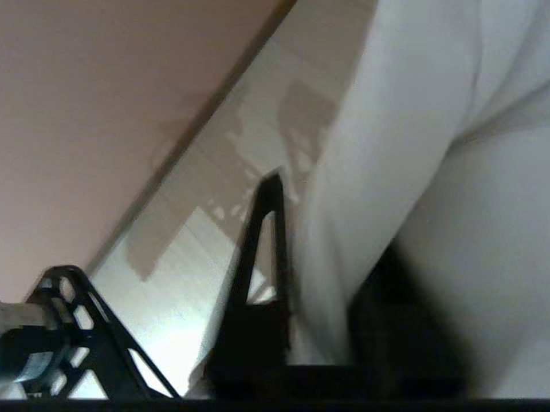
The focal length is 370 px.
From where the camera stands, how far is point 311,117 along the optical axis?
988 millimetres

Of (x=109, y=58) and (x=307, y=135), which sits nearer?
(x=109, y=58)

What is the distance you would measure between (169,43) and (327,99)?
1.349ft

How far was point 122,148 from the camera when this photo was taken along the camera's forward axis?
86.4cm

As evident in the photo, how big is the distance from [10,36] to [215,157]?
56.0 cm

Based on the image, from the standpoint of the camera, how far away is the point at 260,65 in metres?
1.11

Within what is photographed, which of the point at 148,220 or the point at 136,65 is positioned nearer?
the point at 136,65

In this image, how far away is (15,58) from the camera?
0.70m

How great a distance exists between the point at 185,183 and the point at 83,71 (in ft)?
1.21

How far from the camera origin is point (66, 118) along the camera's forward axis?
0.80 metres

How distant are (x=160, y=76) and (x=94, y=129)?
20.3cm

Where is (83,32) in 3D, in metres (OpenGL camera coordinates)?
(-0.380, 0.345, -0.737)

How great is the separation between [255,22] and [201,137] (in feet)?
1.25

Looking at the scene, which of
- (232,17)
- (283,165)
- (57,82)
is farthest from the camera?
(283,165)

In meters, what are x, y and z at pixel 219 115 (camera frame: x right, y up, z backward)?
(-0.177, 0.286, -1.181)

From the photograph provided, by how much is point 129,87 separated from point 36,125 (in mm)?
234

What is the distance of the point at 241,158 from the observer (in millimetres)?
1107

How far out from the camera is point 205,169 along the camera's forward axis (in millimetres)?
1080

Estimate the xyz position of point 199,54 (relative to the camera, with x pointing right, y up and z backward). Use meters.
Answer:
(-0.187, 0.374, -0.917)

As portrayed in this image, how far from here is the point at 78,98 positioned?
0.83 m

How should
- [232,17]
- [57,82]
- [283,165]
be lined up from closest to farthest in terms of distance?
[57,82], [232,17], [283,165]

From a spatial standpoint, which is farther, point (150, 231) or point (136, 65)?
point (150, 231)

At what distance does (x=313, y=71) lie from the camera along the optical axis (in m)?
1.01
